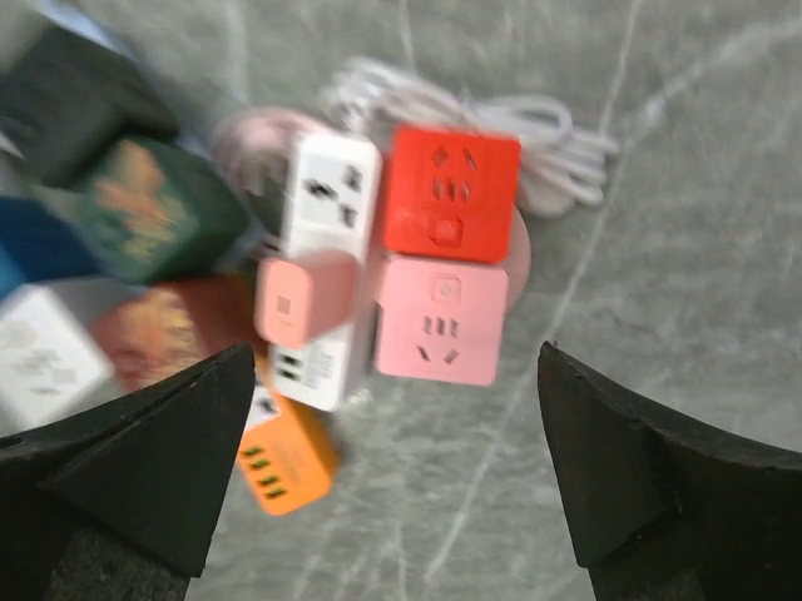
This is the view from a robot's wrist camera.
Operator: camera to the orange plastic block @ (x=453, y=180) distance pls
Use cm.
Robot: 22.8 centimeters
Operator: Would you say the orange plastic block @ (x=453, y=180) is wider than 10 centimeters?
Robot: No
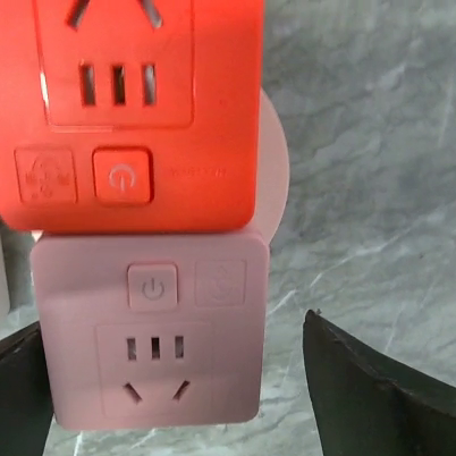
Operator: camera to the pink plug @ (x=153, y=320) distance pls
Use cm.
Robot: 10.6 centimeters
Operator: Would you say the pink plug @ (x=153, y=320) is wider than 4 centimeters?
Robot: Yes
